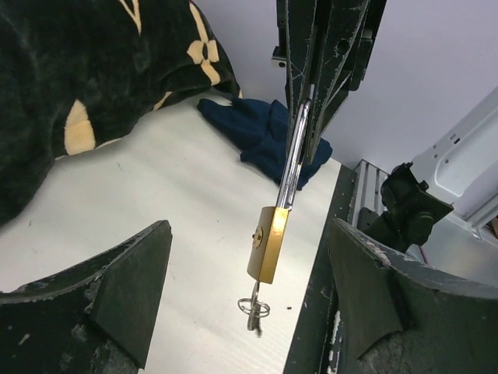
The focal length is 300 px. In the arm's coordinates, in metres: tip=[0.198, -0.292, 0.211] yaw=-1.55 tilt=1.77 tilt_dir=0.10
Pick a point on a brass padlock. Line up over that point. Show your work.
Brass padlock: pixel (270, 230)
Spot straight below the gripper: below the picture
Offset right in the picture ≈ 0.018 m
Offset up in the picture ≈ 0.017 m
Picture right, in the arm's axes = (cos(yaw), sin(yaw)) = (cos(-1.55), sin(-1.55)) = (0.021, -1.000)
Picture up, in the arm's axes = (-sin(yaw), cos(yaw)) = (1.000, 0.021)
Move = offset right · picture right + offset up · picture up = 0.018 · (0.021, -1.000) + 0.017 · (1.000, 0.021) = (0.017, -0.018) m
Goal = tip + move = (0.198, -0.292) + (0.017, -0.018) = (0.215, -0.310) m
Distance to move = √(0.017² + (-0.018)²) = 0.025 m
Already lined up (within 0.02 m)? 0.025 ≥ 0.02, so no
